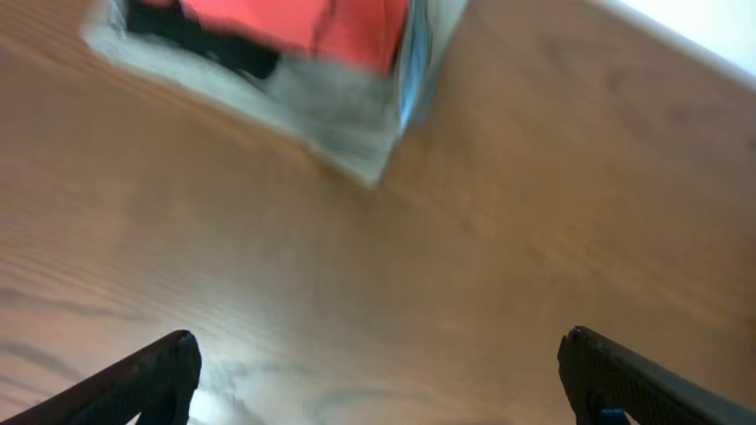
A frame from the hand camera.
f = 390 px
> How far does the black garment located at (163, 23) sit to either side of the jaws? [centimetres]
Best guess: 16.8cm left.
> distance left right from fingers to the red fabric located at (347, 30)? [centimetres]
2.7cm left, approximately.
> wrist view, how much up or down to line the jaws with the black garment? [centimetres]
7.5cm up in the tool frame.
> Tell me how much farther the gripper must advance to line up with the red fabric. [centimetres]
27.1cm forward.
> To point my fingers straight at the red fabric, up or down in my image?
The answer is up.
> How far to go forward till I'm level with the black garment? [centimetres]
Close to 25.6cm.
